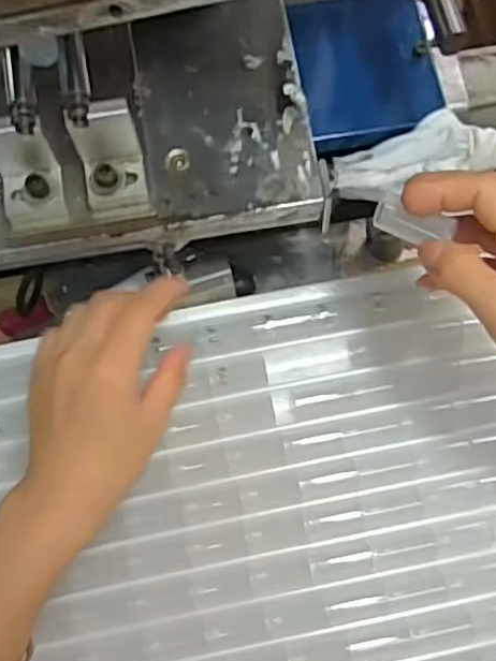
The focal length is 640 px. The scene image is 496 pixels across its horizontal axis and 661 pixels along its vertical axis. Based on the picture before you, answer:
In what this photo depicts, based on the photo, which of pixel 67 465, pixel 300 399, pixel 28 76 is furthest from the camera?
pixel 300 399

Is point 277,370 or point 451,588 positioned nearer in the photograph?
point 451,588

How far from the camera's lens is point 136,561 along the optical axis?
384 millimetres

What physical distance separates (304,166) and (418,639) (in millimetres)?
284

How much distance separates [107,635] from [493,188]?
0.325 metres

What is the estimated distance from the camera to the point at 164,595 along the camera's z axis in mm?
376

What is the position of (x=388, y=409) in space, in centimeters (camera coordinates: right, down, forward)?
(9.4, 5.4, 41.7)

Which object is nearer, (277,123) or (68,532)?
(68,532)

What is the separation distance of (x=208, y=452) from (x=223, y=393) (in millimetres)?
42

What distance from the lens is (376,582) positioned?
373 mm

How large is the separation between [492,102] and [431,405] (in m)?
0.202

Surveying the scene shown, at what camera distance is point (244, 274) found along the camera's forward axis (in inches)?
17.97

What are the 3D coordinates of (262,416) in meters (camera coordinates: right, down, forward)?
(0.010, 0.059, 0.423)

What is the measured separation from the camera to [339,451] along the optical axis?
0.404 m

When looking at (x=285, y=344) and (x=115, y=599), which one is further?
(x=285, y=344)

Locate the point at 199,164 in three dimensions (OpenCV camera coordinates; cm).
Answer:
(-2.6, -8.9, 38.0)

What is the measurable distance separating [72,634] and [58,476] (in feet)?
0.444

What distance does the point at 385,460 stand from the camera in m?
0.398

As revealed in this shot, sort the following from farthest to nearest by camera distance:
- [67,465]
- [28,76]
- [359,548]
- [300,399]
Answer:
[300,399] > [359,548] > [28,76] > [67,465]

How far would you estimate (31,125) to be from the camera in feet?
1.095

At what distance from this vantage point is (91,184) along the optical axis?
35.3 cm

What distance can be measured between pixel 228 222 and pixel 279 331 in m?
0.093

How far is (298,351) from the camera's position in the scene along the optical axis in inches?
17.16
